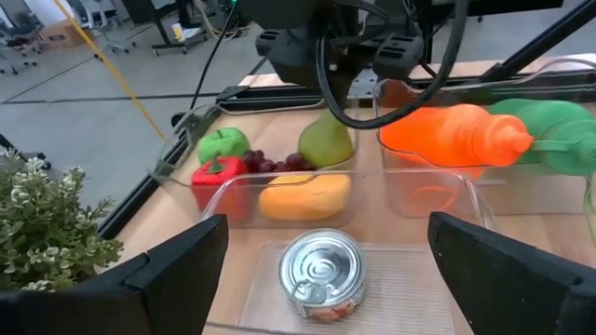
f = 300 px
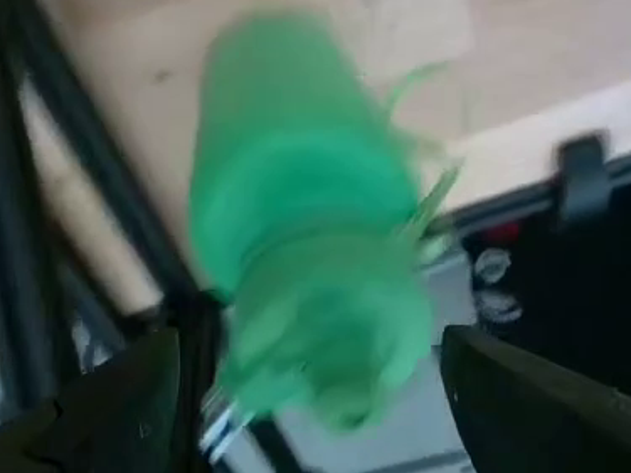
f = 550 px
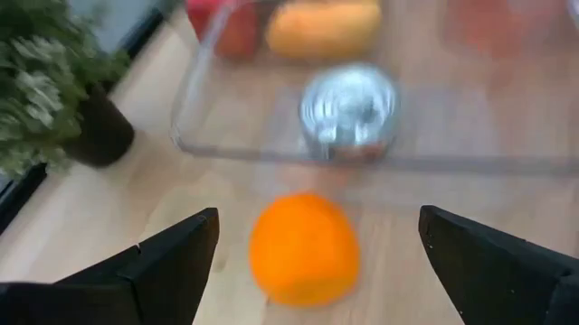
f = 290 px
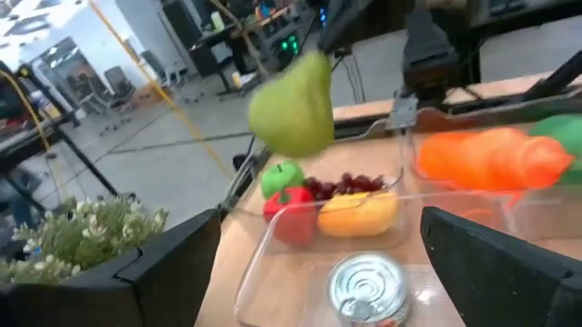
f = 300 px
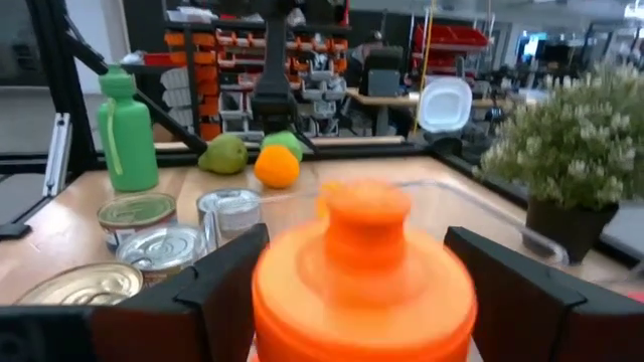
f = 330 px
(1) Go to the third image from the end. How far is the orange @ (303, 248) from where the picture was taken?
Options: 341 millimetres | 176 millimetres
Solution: 176 millimetres
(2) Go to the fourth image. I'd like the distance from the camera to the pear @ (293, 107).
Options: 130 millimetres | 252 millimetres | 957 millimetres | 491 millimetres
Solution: 252 millimetres
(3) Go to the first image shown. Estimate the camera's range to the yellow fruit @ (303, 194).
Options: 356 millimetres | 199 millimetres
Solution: 356 millimetres
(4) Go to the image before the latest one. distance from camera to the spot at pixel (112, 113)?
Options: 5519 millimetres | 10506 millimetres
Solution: 5519 millimetres
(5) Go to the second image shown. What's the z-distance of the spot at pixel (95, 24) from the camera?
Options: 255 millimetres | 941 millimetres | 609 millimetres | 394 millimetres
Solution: 255 millimetres
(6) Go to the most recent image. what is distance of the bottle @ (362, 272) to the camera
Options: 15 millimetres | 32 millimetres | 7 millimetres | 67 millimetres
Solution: 67 millimetres
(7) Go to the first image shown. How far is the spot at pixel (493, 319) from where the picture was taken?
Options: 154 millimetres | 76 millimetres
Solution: 76 millimetres
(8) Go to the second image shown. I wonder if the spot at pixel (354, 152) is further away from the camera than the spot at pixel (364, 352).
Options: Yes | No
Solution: Yes
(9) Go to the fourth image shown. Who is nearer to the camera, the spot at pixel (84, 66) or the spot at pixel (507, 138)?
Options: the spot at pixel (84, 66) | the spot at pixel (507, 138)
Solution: the spot at pixel (507, 138)
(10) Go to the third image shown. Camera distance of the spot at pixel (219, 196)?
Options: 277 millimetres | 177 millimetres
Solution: 277 millimetres
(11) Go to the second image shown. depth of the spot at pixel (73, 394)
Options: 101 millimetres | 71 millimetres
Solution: 71 millimetres
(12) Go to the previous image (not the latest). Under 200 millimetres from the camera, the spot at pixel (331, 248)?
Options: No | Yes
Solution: No
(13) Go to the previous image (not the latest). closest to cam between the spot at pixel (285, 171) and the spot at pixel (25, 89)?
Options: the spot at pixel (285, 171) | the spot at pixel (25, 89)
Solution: the spot at pixel (285, 171)
